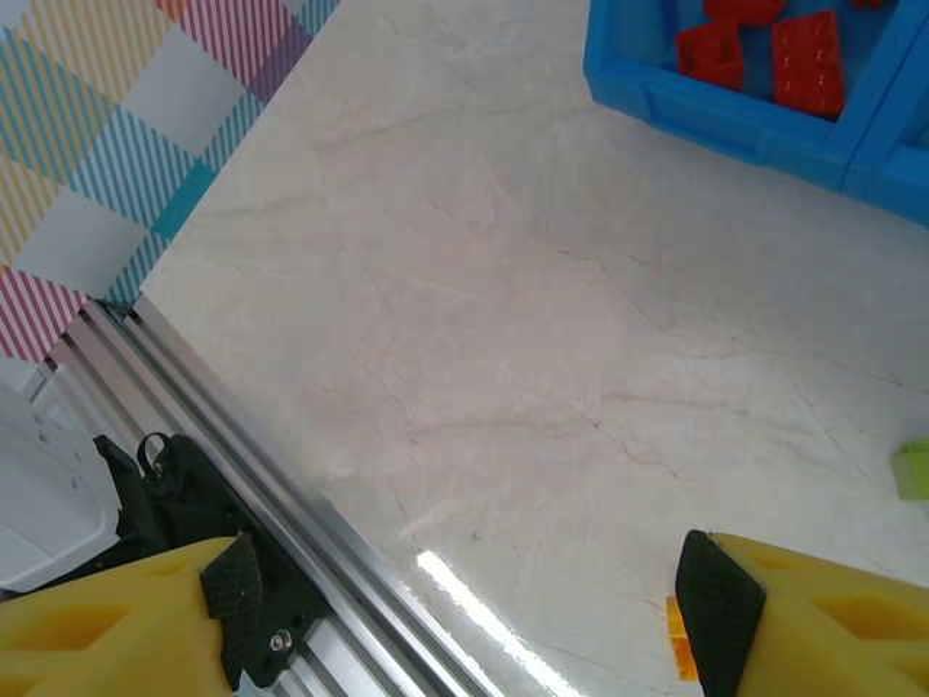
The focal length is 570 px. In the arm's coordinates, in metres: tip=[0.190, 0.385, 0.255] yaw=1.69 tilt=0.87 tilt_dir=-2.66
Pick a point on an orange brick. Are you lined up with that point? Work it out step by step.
Orange brick: pixel (674, 639)
Spot straight below the gripper: (640, 552)
Gap right in the picture ≈ 0.014 m
Gap up in the picture ≈ -0.038 m
Picture right, in the arm's axes = (cos(yaw), sin(yaw)) = (cos(1.69), sin(1.69)) = (-0.119, 0.993)
Picture up, in the arm's axes = (-sin(yaw), cos(yaw)) = (-0.993, -0.119)
Move = gap right × picture right + gap up × picture up = 0.014 × (-0.119, 0.993) + (-0.038) × (-0.993, -0.119) = (0.036, 0.018) m
Goal = tip + move = (0.190, 0.385) + (0.036, 0.018) = (0.226, 0.403) m
Distance to move = √(0.036² + 0.018²) = 0.040 m
Lined up (within 0.02 m)? 0.040 ≥ 0.02, so no
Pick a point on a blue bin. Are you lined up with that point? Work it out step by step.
Blue bin: pixel (726, 102)
Spot straight below the gripper: (640, 552)
Gap right in the picture ≈ 0.074 m
Gap up in the picture ≈ 0.218 m
Picture right, in the arm's axes = (cos(yaw), sin(yaw)) = (cos(1.69), sin(1.69)) = (-0.119, 0.993)
Picture up, in the arm's axes = (-sin(yaw), cos(yaw)) = (-0.993, -0.119)
Move = gap right × picture right + gap up × picture up = 0.074 × (-0.119, 0.993) + 0.218 × (-0.993, -0.119) = (-0.225, 0.048) m
Goal = tip + move = (0.190, 0.385) + (-0.225, 0.048) = (-0.035, 0.433) m
Distance to move = √((-0.225)² + 0.048²) = 0.230 m
Lined up (within 0.02 m)? 0.230 ≥ 0.02, so no
